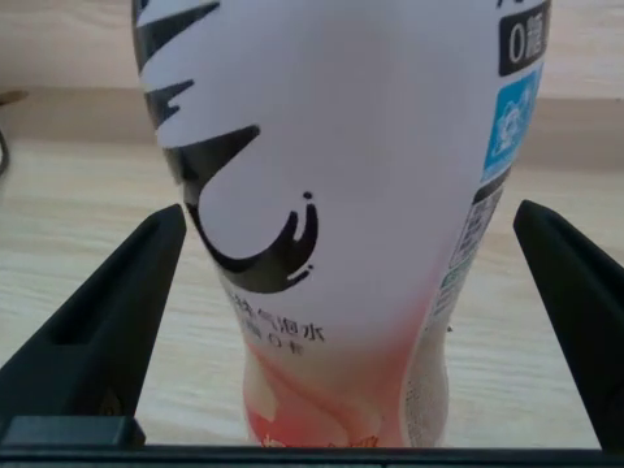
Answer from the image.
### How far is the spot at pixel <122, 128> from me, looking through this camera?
roughly 40.3 cm

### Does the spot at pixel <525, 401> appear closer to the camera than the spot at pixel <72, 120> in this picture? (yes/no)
yes

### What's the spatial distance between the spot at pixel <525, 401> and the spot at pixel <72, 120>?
roughly 45.7 cm

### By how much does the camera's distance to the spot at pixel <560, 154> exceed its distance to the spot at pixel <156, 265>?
roughly 21.1 cm

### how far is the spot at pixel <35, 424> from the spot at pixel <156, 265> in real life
roughly 4.4 cm

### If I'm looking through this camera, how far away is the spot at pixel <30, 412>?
roughly 6.4 cm

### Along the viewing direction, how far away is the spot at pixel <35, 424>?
roughly 6.2 cm

